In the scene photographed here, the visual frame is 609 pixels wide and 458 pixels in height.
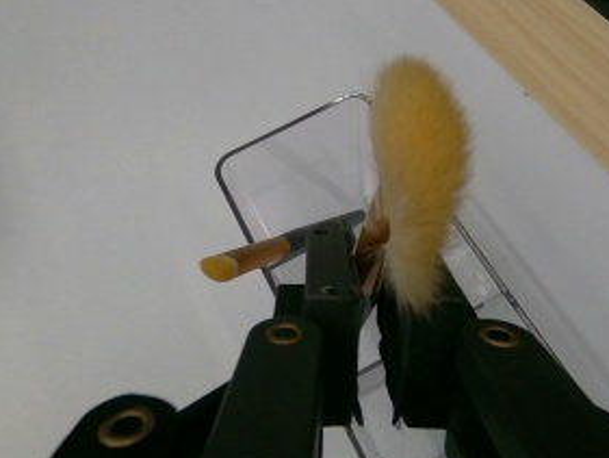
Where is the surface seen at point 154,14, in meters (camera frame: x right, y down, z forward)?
(-0.106, -0.153, 0.335)

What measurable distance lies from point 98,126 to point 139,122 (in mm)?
27

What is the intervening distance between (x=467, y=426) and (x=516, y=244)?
0.200m

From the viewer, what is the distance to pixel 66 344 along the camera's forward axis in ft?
0.821

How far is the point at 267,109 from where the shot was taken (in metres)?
0.292

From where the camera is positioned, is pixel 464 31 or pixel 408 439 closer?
pixel 408 439

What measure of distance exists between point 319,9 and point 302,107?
0.268ft

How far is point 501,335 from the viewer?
74 mm

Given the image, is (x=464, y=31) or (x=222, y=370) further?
(x=464, y=31)

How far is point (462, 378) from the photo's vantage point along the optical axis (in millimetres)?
70

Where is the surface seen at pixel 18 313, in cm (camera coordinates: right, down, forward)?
(-15.7, 4.6, 26.1)

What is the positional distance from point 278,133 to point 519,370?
0.119 m

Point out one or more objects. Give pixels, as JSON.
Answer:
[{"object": "fluffy brush", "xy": [412, 196]}]

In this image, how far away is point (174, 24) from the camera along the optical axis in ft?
1.078

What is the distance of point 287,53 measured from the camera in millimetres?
308

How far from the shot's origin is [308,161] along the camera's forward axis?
0.182 m

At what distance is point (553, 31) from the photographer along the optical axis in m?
0.327

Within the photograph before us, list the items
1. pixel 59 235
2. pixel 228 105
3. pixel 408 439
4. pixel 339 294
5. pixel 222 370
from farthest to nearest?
pixel 228 105 → pixel 59 235 → pixel 222 370 → pixel 408 439 → pixel 339 294
